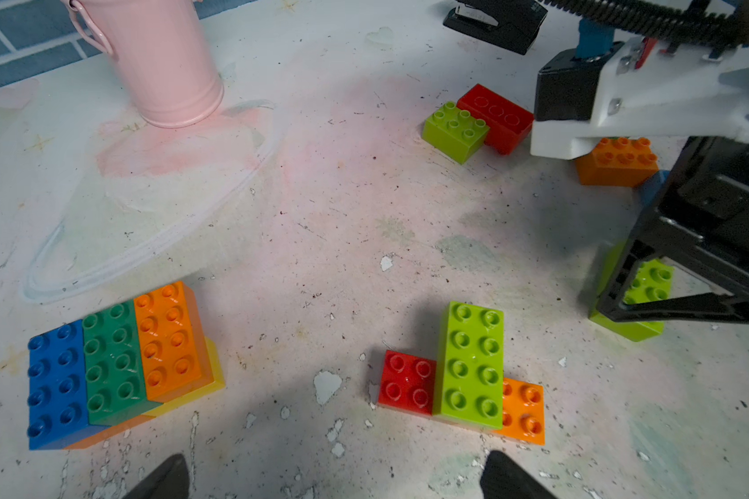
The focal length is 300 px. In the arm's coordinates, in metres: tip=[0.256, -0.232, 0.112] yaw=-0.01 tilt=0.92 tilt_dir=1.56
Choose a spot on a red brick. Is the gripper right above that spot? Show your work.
Red brick: at (495, 116)
Spot straight below the gripper: (336, 447)
Offset right in the picture: about 0.143 m
Offset up in the picture: about 0.243 m
Picture right, in the arm's axes = (cos(yaw), sin(yaw)) = (cos(-0.01), sin(-0.01)) = (1.000, -0.010)
Picture up, in the arm's axes = (-sin(yaw), cos(yaw)) = (0.010, 1.000)
Move = offset right * picture right + offset up * picture up = 0.143 * (1.000, -0.010) + 0.243 * (0.010, 1.000) = (0.145, 0.242) m
Target = tip + move = (0.256, -0.232) + (0.145, 0.242) = (0.401, 0.010) m
Length of the move = sqrt(0.145^2 + 0.242^2) = 0.282 m
Lined up (within 0.02 m)? 0.282 >= 0.02, so no
